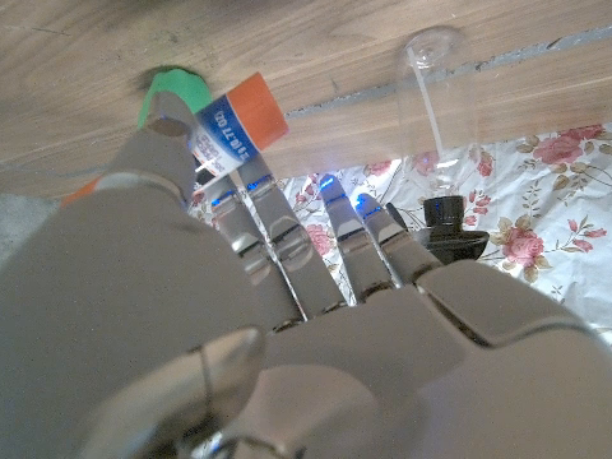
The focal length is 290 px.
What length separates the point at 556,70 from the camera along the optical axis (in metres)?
0.28

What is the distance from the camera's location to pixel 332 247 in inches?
23.62

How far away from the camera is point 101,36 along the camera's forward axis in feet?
0.72

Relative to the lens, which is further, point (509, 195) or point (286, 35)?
point (509, 195)

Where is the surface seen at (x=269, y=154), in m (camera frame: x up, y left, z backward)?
(0.113, 0.058, -0.483)

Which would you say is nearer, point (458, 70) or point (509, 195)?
point (458, 70)

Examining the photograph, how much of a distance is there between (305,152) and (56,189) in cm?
52.8

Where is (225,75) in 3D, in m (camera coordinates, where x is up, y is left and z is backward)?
(0.129, 0.073, -0.270)

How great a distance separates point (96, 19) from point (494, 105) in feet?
1.31

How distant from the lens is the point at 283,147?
1.479ft

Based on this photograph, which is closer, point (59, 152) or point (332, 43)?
point (332, 43)

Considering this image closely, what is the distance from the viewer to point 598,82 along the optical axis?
0.30 m

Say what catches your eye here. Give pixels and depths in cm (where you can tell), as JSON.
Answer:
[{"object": "clear stem", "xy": [430, 89]}, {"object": "green ball", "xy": [177, 80], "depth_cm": 25.4}, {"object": "glue stick", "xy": [239, 121], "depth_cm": 12.6}]

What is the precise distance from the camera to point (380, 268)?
0.11 m

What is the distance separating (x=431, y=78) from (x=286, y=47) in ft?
0.42

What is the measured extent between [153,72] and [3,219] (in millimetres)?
654

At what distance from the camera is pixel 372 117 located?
36.5cm

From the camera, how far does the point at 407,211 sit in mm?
528
